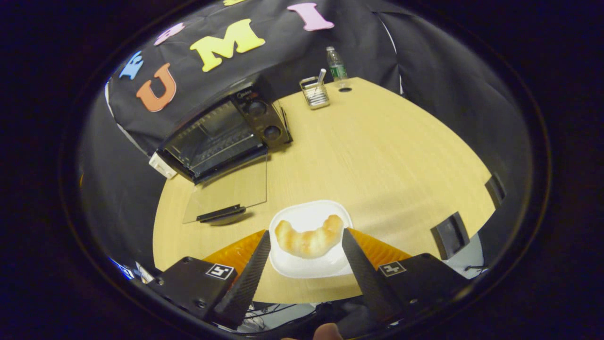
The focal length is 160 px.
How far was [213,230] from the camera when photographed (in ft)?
0.898

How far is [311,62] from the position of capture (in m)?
0.581

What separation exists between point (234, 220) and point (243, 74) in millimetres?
758

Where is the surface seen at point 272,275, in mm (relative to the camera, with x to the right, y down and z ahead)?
(-49, 180, 181)

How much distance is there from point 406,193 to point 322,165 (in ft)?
0.552

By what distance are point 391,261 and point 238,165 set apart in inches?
14.72

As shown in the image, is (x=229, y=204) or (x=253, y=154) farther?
(x=253, y=154)

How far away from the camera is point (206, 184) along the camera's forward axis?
377mm

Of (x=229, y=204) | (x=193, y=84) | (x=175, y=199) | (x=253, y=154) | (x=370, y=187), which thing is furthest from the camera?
(x=193, y=84)

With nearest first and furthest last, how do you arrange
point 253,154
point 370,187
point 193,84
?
point 370,187, point 253,154, point 193,84

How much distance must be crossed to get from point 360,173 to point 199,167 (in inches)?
16.23

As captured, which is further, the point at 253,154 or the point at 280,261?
the point at 253,154

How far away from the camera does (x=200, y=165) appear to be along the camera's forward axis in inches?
14.15

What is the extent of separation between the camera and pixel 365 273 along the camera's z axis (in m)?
0.073

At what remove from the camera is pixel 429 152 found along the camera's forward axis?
225mm

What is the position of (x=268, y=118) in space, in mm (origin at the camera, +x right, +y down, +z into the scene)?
(-72, -127, 284)

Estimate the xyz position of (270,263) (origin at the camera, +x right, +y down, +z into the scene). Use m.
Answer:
(-0.052, 0.160, 0.195)

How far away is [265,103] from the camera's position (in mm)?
256

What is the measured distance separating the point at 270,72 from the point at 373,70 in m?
0.614

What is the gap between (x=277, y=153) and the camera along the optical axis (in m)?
0.360

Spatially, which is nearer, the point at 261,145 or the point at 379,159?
the point at 379,159

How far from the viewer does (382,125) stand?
31.2 cm

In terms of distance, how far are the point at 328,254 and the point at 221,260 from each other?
0.496 ft
